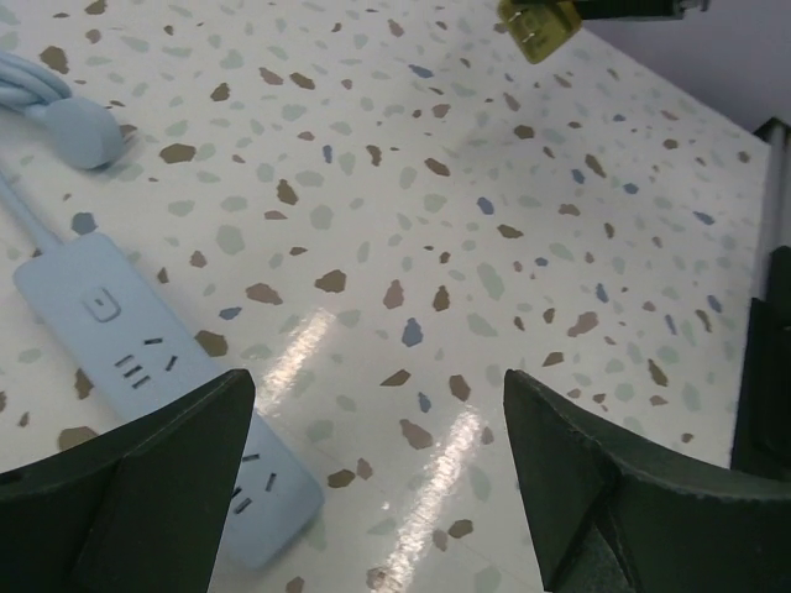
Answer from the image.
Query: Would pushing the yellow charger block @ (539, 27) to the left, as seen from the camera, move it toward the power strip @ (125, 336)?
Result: yes
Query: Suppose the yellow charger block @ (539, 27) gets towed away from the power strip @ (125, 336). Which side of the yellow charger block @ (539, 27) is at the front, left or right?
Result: right
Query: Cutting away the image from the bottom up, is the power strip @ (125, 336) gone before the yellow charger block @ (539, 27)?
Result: yes
